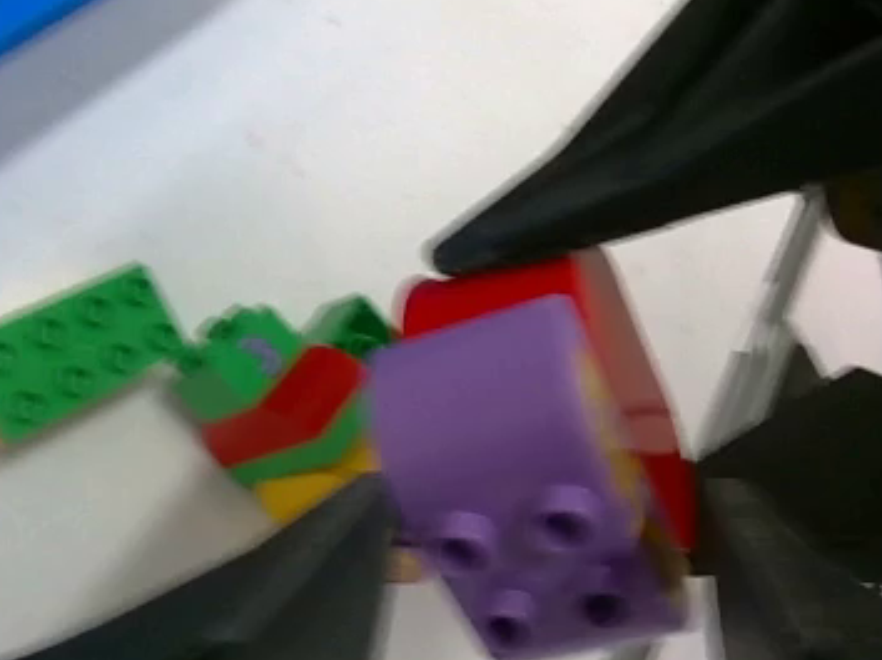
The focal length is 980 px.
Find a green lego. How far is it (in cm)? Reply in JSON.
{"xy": [71, 352], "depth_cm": 28.9}
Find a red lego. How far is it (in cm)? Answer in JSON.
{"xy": [320, 379], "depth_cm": 32.3}
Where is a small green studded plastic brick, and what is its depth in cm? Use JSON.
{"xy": [347, 322], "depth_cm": 36.3}
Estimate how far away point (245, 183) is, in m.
0.378
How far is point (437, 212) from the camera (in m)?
0.457
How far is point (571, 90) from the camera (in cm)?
55.7
